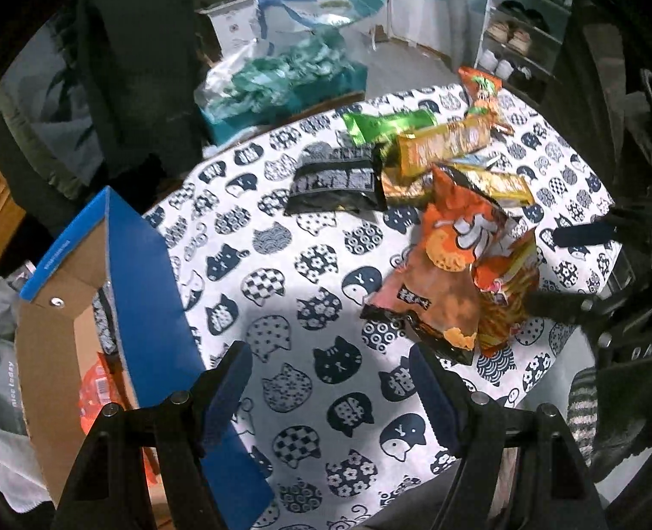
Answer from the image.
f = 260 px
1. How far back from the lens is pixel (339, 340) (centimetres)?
Its depth is about 21.5 cm.
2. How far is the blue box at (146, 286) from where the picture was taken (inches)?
Its depth is about 7.2 in.
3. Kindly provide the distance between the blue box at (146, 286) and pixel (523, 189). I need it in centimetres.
They're about 41.6 cm apart.
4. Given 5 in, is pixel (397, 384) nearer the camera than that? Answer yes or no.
No.
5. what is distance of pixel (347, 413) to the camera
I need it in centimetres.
Pixel (347, 413) sits about 18.2 cm away.
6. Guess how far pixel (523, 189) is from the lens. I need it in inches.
Approximately 9.7 in.
